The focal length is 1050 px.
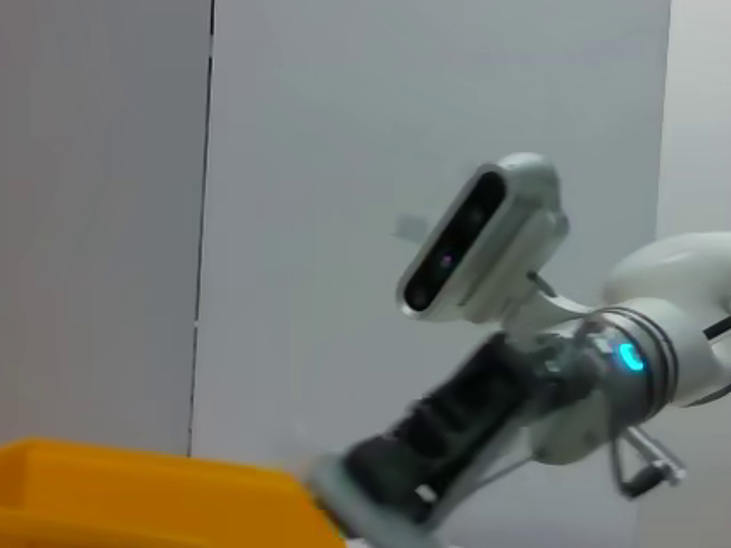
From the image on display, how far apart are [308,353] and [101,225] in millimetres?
232

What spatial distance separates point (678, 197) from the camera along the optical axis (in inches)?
105.85

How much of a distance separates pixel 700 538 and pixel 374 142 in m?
2.144

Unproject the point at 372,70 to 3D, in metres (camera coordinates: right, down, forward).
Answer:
(0.006, -0.180, 0.924)

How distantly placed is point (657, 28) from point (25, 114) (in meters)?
0.503

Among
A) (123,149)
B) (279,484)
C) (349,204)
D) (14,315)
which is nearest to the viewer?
(279,484)

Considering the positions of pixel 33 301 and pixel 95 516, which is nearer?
pixel 95 516

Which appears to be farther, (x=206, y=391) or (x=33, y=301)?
(x=206, y=391)

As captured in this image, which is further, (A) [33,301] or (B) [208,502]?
(A) [33,301]

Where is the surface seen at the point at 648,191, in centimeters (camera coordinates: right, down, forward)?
(23.2, -6.8, 86.9)

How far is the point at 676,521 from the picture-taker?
107.90 inches

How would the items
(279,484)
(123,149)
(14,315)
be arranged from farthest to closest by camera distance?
(123,149) > (14,315) > (279,484)

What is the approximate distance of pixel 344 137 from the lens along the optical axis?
0.932 metres

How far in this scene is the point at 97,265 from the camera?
810 millimetres

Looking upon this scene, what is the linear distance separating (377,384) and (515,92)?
0.280 m

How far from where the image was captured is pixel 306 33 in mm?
939

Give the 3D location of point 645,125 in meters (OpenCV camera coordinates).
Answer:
(0.230, -0.122, 0.869)

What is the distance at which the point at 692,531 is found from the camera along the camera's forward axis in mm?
2732

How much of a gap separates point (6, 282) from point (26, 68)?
0.478 feet

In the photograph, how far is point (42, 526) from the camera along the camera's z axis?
0.472 metres

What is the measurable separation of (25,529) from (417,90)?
0.554 m

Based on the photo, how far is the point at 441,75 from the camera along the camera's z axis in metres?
0.909

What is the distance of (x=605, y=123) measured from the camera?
87.6cm
